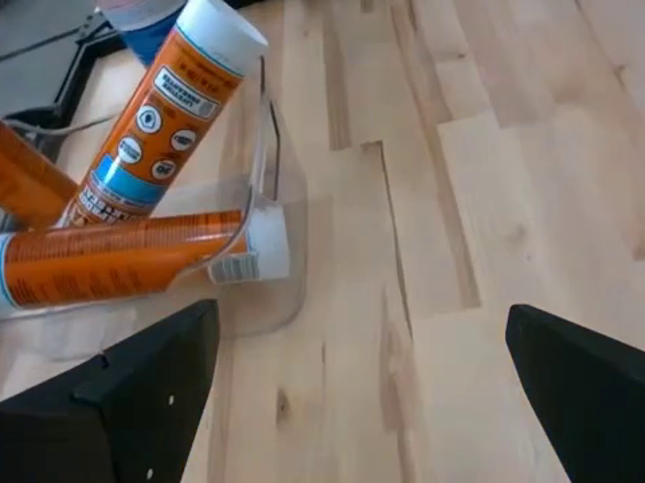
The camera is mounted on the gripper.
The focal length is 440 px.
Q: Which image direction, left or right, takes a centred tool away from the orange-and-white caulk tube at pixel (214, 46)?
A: right
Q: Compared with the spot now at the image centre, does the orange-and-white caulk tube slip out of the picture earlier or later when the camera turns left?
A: later
